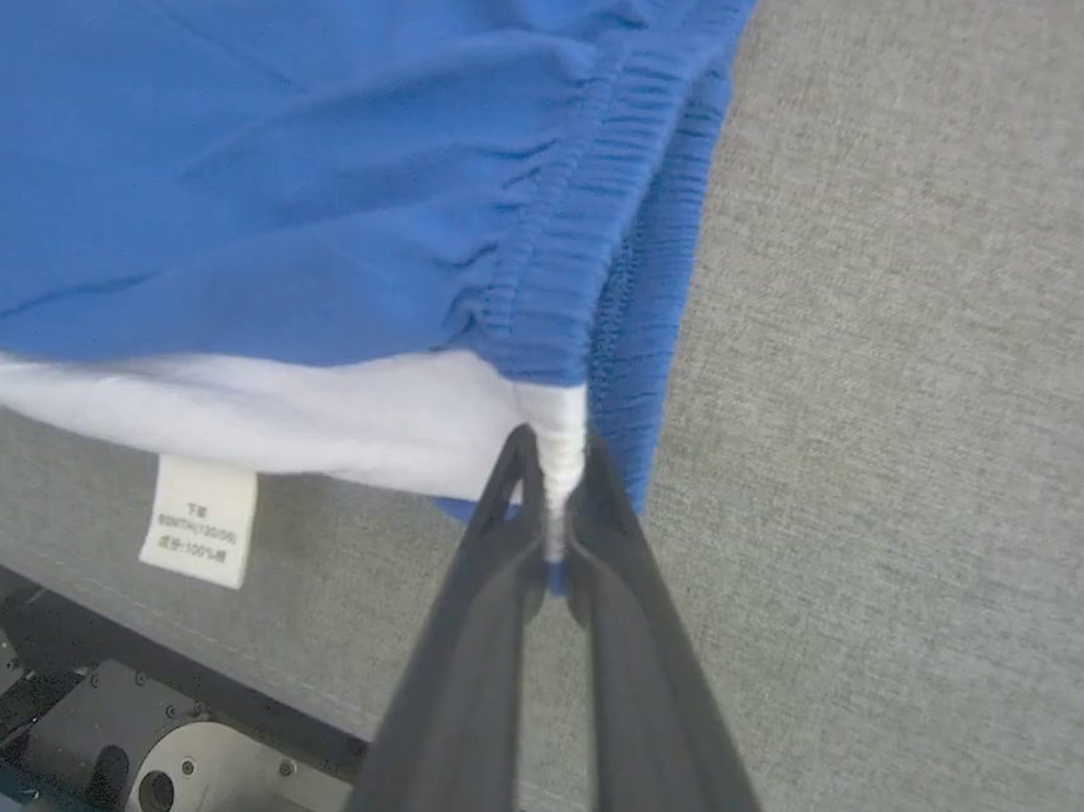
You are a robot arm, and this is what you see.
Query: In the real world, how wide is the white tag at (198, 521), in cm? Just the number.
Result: 2.2
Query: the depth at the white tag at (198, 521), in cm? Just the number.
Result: 12.9
